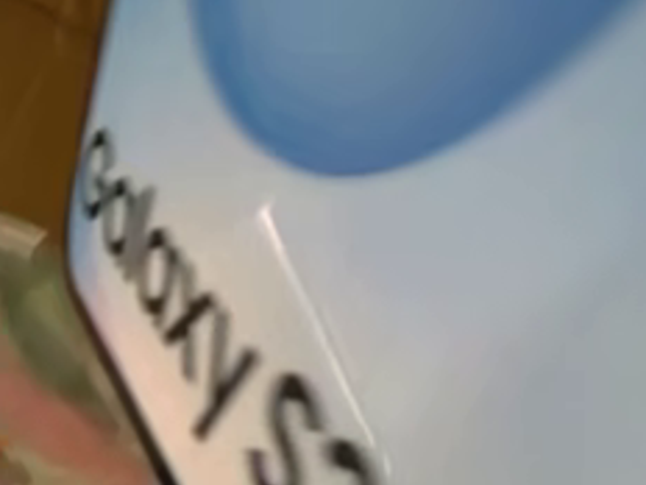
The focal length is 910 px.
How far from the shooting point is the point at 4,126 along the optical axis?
2.518ft

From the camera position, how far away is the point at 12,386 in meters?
0.956

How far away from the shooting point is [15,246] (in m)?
0.852

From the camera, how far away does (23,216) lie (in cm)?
82.9
